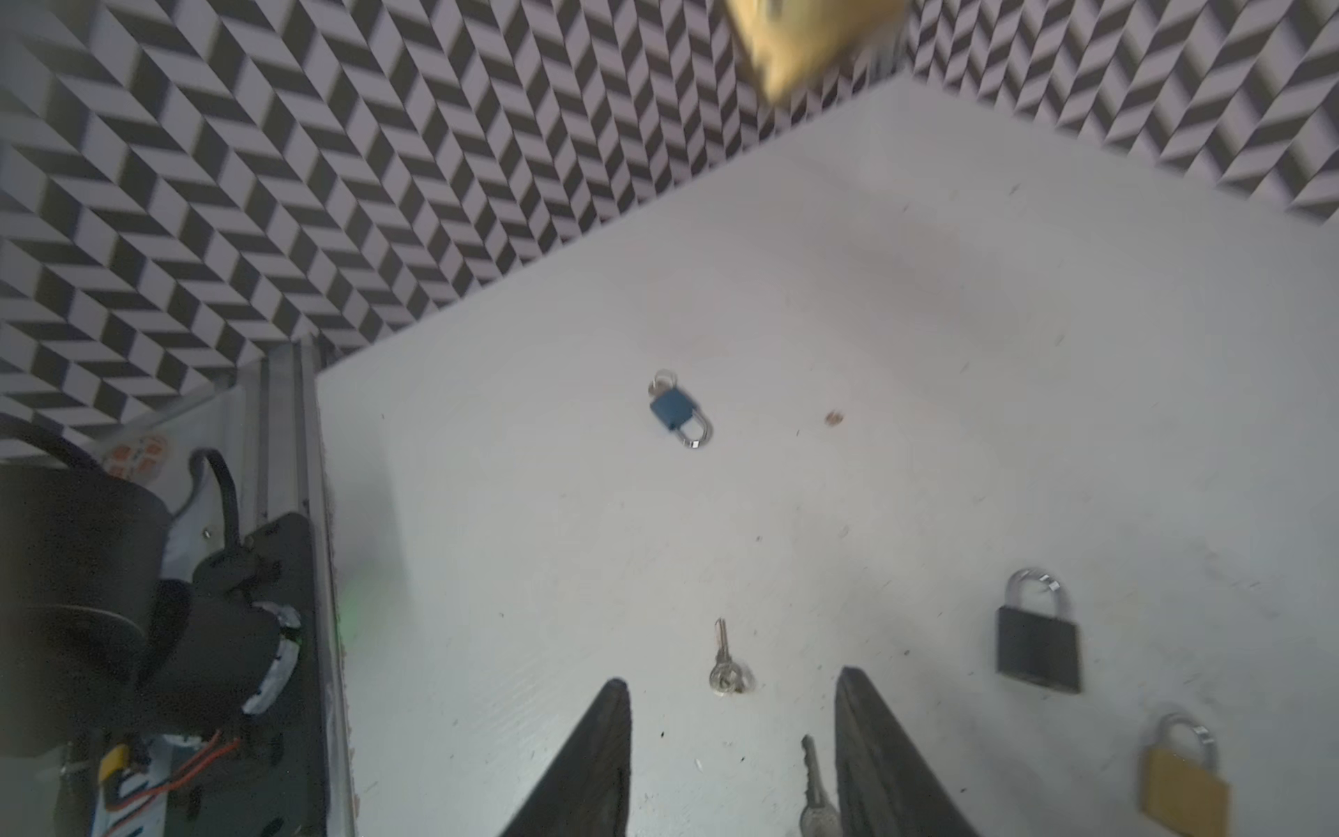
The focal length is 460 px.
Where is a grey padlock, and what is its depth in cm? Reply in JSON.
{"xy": [1034, 640], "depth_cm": 21.5}
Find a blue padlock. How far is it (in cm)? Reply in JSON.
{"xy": [676, 411], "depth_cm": 32.1}
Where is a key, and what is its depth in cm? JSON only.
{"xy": [727, 675], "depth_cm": 23.7}
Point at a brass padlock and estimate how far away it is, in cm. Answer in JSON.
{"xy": [1188, 797], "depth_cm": 17.9}
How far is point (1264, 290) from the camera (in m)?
0.312
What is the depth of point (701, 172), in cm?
57.2
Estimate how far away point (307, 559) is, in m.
0.309
